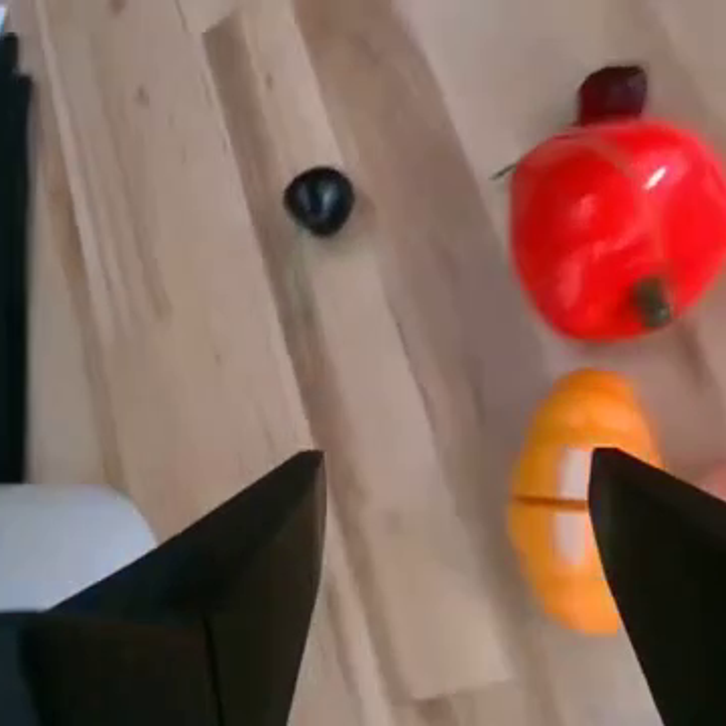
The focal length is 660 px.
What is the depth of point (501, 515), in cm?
20.7
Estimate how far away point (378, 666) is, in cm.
21.7
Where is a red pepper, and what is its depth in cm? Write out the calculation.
Position in the image: (626, 218)
Opposite edges: (615, 121), (635, 336)
Span in pixels = √((635 - 615)² + (336 - 121)²) = 216 px
Actual span ≈ 5.5 cm
Distance = focal length × actual span / span in pixels = 660 × 5.5 / 216 = 16.8 cm
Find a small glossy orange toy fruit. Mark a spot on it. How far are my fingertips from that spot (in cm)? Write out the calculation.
Where the fingertips would meet: at (468, 474), depth ≈ 10.9 cm
Small glossy orange toy fruit: at (589, 416), depth ≈ 17.6 cm
Ahead = object depth - fingertip depth = 17.6 - 10.9 = 6.7 cm
Right of the fingertips ≈ 3.9 cm
Down from the fingertips ≈ -0.4 cm
Total distance = √(ahead² + right² + down²) = √(6.7² + 3.9² + (-0.4)²) = 7.8 cm
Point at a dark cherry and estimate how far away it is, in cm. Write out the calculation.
Position in the image: (321, 192)
Opposite edges: (297, 175), (345, 223)
Span in pixels = √((345 - 297)² + (223 - 175)²) = 68 px
Actual span ≈ 2.4 cm
Distance = focal length × actual span / span in pixels = 660 × 2.4 / 68 = 23.3 cm
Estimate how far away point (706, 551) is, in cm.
7.1
